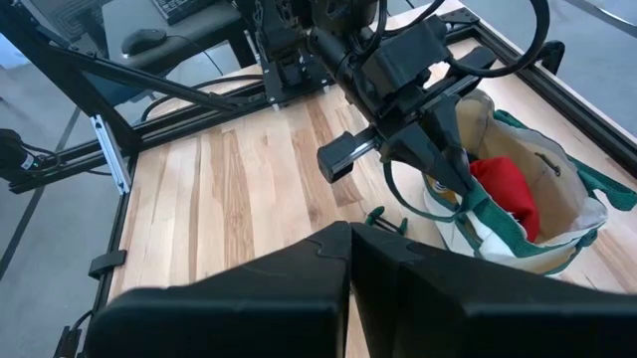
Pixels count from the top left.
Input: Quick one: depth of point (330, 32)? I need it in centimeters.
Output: 29.3
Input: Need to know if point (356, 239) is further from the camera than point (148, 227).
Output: no
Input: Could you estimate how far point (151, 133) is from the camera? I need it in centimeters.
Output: 67.8
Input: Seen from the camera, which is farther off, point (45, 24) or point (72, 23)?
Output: point (72, 23)
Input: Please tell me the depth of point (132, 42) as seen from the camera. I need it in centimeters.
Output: 79.4
